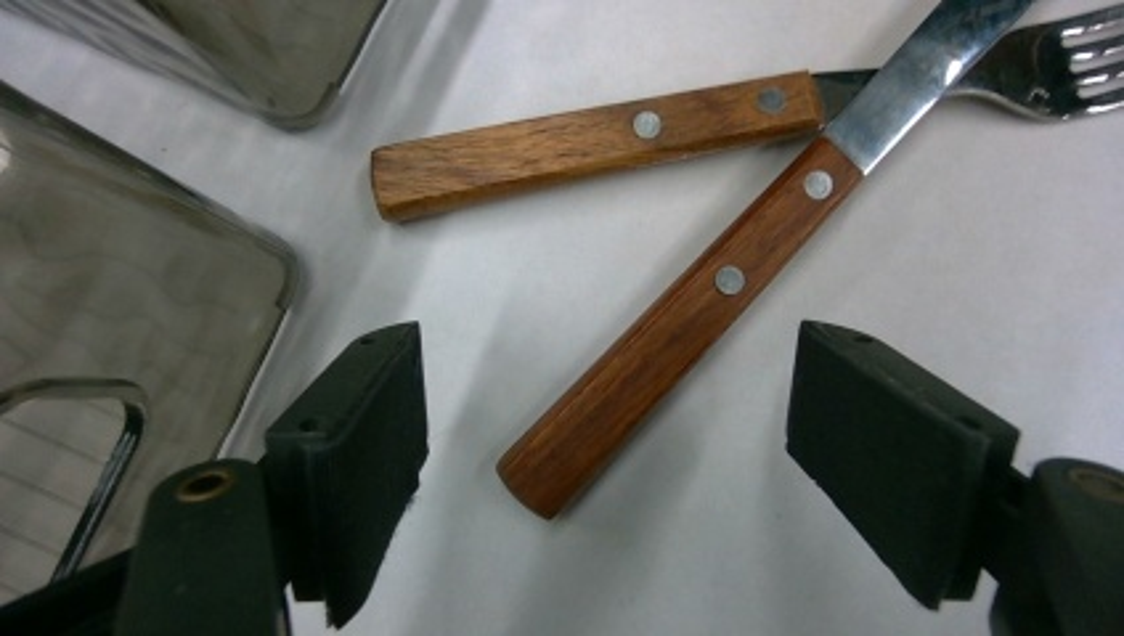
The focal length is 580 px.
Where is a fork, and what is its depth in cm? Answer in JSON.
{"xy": [1048, 72], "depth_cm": 13.1}
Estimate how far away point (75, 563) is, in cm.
9.4
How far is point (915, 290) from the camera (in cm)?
12.9
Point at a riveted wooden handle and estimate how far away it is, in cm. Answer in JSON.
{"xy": [444, 173], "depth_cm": 12.4}
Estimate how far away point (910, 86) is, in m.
0.124
